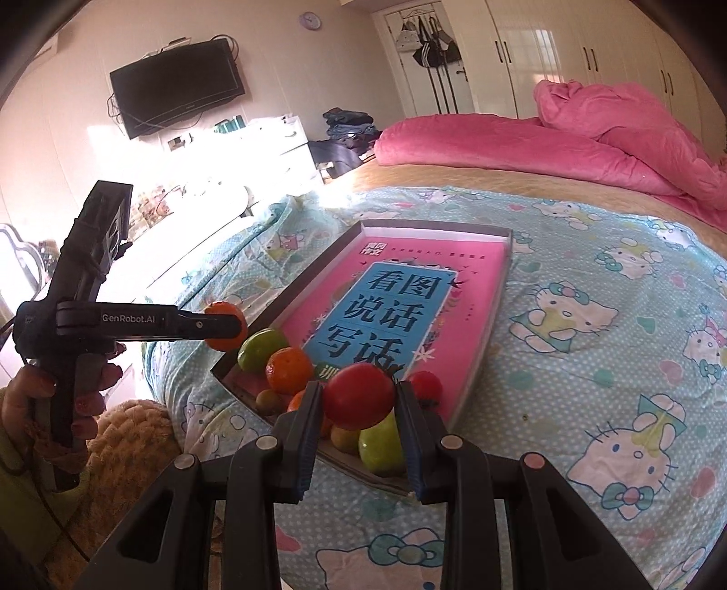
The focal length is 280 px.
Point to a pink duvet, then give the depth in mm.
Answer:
(568, 141), 462 mm

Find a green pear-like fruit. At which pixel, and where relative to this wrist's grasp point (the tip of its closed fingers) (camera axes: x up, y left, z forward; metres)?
[380, 447], offset (-0.039, -0.010, 0.019)

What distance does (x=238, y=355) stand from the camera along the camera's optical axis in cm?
24.7

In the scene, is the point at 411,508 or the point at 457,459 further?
the point at 411,508

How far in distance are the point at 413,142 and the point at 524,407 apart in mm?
800

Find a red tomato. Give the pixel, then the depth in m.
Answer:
(358, 395), 0.109 m

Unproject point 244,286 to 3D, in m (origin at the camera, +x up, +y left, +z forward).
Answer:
(0.049, 0.183, 0.411)

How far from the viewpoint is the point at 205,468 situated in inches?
2.57

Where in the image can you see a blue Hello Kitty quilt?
(612, 341)

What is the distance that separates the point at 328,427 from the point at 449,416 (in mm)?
87

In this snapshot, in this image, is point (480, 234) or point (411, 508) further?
point (480, 234)

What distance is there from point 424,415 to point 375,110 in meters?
3.102

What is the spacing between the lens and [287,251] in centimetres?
45.9

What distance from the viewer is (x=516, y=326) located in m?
0.230

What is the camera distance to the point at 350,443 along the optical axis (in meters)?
0.170

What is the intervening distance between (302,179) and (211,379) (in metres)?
1.473

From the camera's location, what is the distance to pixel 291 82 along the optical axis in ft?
4.873

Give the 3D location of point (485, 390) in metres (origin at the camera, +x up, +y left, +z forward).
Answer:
(-0.057, -0.097, 0.198)

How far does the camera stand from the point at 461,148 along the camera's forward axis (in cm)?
62.1

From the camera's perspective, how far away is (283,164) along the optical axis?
133.1 cm

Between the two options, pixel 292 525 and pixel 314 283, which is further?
pixel 314 283

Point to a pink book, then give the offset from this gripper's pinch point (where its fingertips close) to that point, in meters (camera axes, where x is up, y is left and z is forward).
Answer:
(409,308), offset (0.045, -0.048, 0.148)
